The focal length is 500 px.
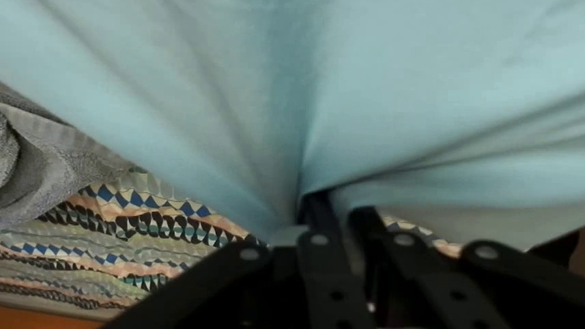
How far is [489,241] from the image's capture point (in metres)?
0.128

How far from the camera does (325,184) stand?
154 mm

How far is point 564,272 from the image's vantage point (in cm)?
11.9

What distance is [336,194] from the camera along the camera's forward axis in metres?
0.150

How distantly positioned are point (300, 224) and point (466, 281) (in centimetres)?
5.8

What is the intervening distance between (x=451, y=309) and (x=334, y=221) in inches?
2.04

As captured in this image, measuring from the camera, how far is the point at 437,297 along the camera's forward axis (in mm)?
100

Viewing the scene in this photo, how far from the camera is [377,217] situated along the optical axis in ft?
0.478

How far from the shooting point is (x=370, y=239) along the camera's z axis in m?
0.138

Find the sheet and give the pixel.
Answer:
(418, 41)

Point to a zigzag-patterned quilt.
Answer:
(173, 224)

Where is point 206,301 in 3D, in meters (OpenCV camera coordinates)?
(-0.018, 0.028, 0.102)

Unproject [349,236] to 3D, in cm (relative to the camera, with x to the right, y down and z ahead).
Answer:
(1.7, 2.1, 15.2)

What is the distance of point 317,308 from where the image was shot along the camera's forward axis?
0.095m
